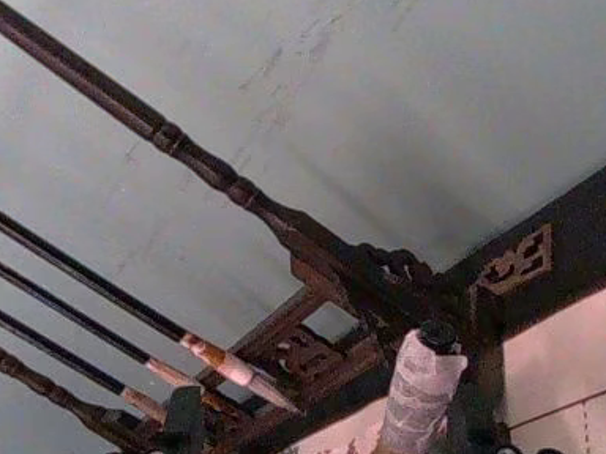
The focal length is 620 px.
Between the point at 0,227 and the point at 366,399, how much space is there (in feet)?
0.802

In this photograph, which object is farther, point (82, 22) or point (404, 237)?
point (404, 237)

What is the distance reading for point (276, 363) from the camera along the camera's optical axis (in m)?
0.355

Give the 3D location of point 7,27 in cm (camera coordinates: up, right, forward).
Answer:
(8.1, -12.0, 24.8)

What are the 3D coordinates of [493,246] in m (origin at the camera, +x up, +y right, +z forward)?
(-0.012, 0.121, 0.398)

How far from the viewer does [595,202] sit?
1.092ft

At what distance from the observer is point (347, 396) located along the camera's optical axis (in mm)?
431

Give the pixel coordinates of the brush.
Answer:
(406, 445)

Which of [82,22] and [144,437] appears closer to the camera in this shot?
[82,22]

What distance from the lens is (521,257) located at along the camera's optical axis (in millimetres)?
355

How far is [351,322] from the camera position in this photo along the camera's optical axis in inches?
19.11

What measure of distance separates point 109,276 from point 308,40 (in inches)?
11.75

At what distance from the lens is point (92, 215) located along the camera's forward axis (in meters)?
0.488

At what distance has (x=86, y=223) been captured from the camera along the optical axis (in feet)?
1.625

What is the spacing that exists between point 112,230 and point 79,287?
86 millimetres

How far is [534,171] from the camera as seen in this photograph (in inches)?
14.37

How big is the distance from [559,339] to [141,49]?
282mm

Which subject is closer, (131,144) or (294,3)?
(294,3)
